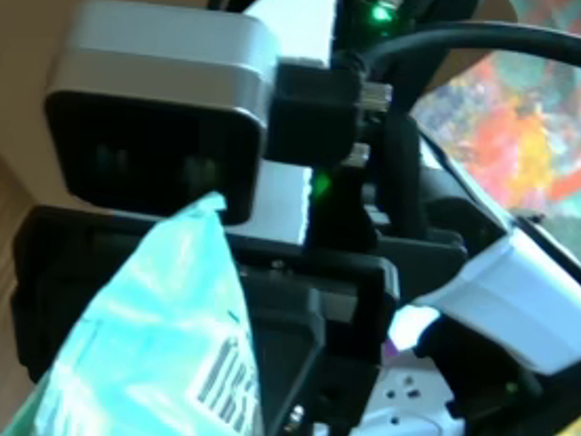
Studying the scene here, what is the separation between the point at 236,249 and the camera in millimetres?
175

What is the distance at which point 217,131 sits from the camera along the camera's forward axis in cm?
12.7

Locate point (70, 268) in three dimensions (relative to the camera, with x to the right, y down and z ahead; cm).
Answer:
(-5.3, 1.2, 15.9)

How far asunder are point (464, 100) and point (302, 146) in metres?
2.453

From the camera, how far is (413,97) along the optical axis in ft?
0.804

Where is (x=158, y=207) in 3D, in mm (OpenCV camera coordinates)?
(-29, -2, 150)

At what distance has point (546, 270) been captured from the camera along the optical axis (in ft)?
1.163

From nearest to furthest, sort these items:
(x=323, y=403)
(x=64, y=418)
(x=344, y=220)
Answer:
(x=64, y=418) → (x=323, y=403) → (x=344, y=220)

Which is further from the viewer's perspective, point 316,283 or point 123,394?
point 316,283

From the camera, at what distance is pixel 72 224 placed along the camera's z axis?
0.556 feet

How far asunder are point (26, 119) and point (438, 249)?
2.453ft

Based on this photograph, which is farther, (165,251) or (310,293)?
(310,293)

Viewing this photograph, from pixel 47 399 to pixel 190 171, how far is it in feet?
0.231

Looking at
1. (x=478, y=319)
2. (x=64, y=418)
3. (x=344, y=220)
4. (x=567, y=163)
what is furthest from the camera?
(x=567, y=163)

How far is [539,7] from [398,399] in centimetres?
234.7

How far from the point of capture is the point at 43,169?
905mm

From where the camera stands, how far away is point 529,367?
420 mm

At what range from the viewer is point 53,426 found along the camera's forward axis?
7.2 cm

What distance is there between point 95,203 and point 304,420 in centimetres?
7.6

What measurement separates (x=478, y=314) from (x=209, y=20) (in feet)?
0.869

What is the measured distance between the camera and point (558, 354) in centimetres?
41.3

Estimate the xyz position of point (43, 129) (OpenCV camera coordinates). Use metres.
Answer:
(-0.333, -0.121, 0.888)

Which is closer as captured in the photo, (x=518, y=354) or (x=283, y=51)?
(x=283, y=51)
